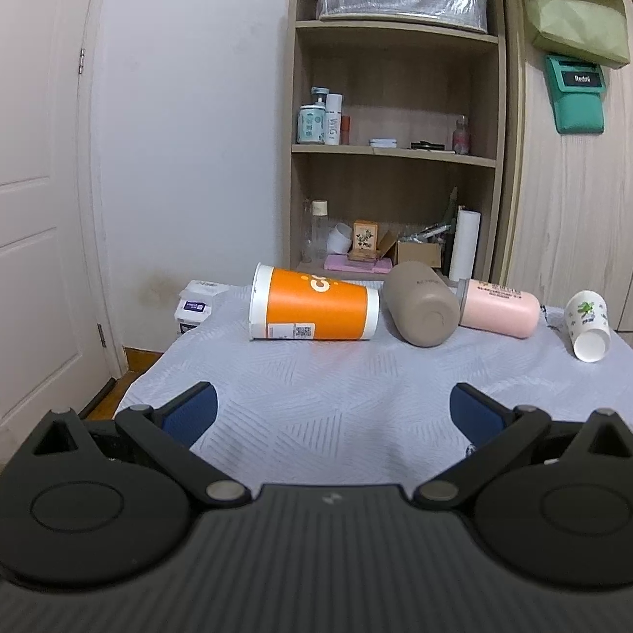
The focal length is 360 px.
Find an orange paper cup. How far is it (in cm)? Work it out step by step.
Pixel: (313, 312)
Opposite edges: (249, 301), (377, 318)
Apparent span = sqrt((377 - 249)^2 + (318 - 301)^2) = 129 px
True span ≈ 14.0 cm
Depth = focal length * true span / apparent span = 360 * 14.0 / 129 = 39.1 cm
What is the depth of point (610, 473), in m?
0.05
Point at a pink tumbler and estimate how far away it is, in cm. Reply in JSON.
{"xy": [501, 308], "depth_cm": 42.3}
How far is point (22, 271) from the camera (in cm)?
88.2
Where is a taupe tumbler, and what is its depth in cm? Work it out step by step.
Pixel: (420, 312)
Opposite edges: (393, 324), (445, 284)
Apparent span = sqrt((445 - 393)^2 + (324 - 284)^2) = 66 px
True span ≈ 7.4 cm
Depth = focal length * true span / apparent span = 360 * 7.4 / 66 = 40.4 cm
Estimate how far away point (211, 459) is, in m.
0.24
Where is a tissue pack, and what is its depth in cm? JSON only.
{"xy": [195, 306], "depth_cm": 101.6}
